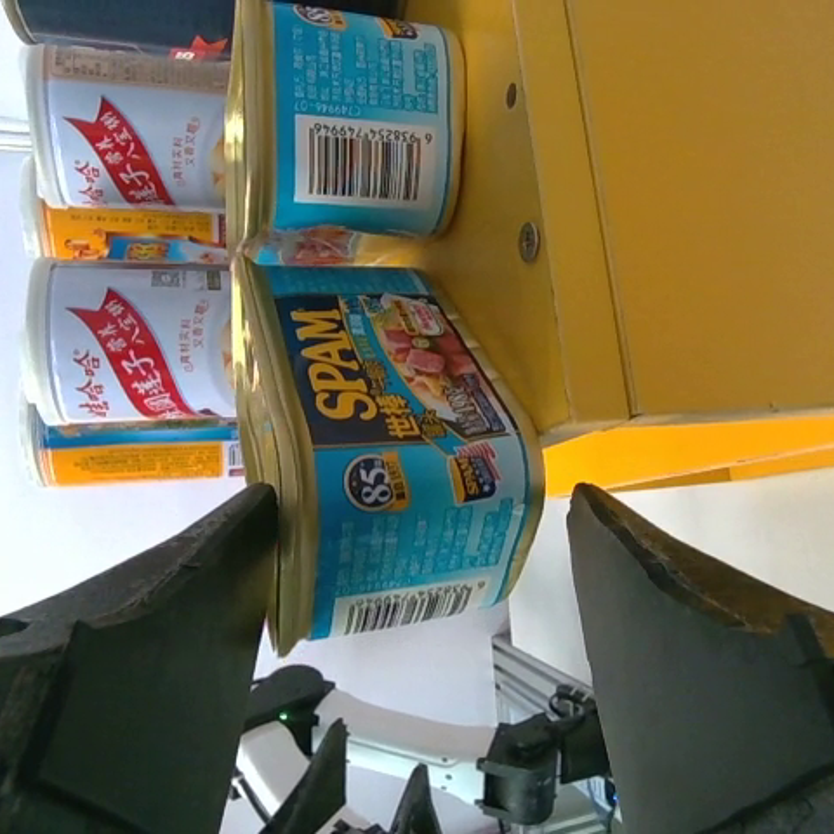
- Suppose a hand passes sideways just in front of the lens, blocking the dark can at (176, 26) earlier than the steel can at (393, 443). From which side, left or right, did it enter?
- Left
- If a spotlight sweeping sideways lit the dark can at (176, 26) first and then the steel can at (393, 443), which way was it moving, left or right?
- Right
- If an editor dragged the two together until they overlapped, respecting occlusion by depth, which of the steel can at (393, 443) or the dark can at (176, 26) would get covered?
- The dark can
